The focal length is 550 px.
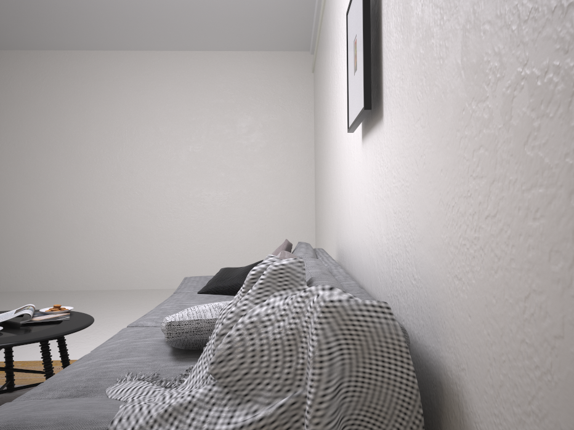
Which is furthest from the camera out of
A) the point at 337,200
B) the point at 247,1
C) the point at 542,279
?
the point at 247,1

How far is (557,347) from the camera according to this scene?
70 cm

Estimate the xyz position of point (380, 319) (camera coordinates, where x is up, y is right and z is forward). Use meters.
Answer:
(-0.23, 0.21, 1.20)

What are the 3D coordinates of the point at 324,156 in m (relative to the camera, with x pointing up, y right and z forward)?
(0.58, 0.37, 5.39)

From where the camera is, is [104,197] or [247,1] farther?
[104,197]

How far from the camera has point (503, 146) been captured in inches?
34.4

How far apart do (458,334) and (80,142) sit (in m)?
7.15

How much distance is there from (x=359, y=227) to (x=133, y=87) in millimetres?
5615

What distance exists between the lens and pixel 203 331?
6.34 feet

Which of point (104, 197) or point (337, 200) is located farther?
point (104, 197)

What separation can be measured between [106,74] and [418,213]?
6.86 meters

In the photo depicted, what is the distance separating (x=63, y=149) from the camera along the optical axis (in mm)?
7447

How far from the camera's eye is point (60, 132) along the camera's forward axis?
745 cm

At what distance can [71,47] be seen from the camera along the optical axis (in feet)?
23.9

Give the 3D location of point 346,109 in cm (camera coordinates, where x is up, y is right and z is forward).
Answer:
(64, 36, 328)

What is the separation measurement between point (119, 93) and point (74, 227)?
1.90 meters

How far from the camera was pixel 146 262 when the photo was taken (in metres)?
7.44

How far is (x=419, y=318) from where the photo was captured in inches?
58.0

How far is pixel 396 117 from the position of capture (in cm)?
175

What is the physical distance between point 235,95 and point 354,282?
5.83m

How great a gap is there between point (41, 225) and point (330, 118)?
4.74 metres

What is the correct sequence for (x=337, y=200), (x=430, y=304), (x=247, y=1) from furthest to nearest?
(x=247, y=1) > (x=337, y=200) > (x=430, y=304)

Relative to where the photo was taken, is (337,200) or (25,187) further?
(25,187)
